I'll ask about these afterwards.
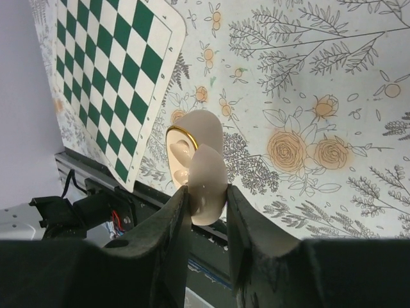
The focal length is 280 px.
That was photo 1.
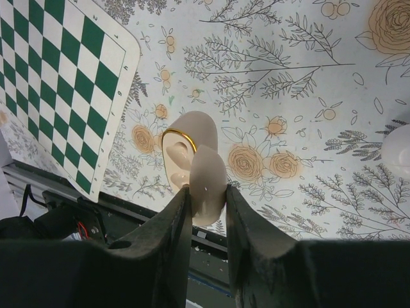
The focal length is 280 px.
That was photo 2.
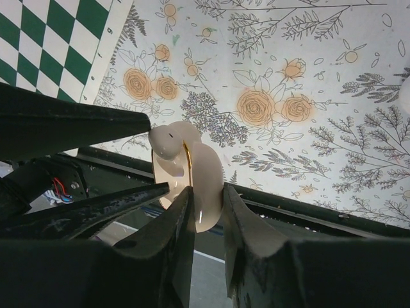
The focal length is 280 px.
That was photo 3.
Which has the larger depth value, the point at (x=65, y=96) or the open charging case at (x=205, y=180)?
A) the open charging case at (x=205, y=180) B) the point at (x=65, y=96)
B
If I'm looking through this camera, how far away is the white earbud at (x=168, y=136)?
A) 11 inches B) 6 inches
B
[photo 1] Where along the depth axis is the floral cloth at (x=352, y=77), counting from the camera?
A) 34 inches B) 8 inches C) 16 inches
B
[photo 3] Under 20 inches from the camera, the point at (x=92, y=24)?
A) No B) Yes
B
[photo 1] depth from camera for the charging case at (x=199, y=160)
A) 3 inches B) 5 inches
B
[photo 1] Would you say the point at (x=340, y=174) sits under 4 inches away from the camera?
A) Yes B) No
B
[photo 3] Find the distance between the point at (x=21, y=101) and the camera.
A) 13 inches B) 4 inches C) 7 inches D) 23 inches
B
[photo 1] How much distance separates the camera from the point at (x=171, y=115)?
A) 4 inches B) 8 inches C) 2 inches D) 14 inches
D
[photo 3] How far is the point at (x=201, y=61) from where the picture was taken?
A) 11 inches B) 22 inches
A
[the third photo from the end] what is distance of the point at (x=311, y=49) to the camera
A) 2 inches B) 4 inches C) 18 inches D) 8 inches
D
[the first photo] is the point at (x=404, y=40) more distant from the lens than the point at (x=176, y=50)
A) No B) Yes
A
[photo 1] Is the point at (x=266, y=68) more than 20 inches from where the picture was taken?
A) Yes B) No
B
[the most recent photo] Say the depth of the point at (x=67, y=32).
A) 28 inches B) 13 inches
B
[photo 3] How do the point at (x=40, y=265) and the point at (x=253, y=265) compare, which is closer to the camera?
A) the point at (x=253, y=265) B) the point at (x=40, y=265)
B
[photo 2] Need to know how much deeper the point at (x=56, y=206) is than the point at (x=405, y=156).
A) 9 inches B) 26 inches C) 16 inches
C
